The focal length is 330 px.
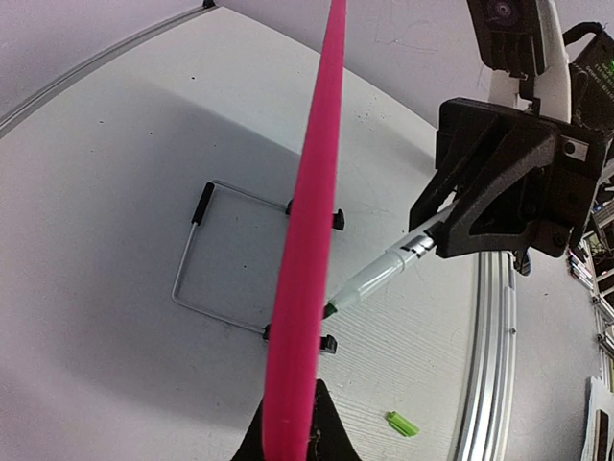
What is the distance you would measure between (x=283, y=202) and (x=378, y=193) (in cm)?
16.0

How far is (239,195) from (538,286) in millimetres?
605

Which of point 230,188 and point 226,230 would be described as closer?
point 226,230

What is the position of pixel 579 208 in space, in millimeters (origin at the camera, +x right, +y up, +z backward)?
(142, 8, -123)

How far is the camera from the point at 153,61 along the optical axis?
45.7 centimetres

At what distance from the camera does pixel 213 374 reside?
274 mm

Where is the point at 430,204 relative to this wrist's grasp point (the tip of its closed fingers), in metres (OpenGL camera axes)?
(0.051, 0.060, -0.027)

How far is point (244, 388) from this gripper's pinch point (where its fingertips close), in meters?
0.216

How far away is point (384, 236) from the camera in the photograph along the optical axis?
0.445 metres

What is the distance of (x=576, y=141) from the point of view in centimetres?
11.7

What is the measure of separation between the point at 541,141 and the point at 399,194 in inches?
15.65

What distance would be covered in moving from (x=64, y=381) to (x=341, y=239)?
348 mm

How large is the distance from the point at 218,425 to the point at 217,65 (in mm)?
527

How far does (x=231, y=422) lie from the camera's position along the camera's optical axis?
0.841 feet

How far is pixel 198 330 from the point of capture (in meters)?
0.290

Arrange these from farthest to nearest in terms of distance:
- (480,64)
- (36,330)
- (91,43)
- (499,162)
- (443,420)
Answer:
(480,64) → (91,43) → (443,420) → (36,330) → (499,162)

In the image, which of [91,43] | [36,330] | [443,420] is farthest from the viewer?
[91,43]

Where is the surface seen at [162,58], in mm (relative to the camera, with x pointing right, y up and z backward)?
(-230, 282, -472)

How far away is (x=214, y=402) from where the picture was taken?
0.261 meters

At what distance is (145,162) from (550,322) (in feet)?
2.465

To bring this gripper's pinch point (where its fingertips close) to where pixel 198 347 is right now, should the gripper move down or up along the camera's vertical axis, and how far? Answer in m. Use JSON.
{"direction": "down", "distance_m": 0.062}

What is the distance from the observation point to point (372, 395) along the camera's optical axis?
318 millimetres

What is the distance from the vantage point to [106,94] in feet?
1.272

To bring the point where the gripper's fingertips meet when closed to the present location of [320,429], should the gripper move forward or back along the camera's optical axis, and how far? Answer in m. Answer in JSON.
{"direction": "back", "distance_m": 0.029}

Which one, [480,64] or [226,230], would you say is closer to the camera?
[226,230]

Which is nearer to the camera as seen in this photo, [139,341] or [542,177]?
[542,177]

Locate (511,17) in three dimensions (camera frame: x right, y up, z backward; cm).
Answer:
(9.0, 8.7, -9.8)
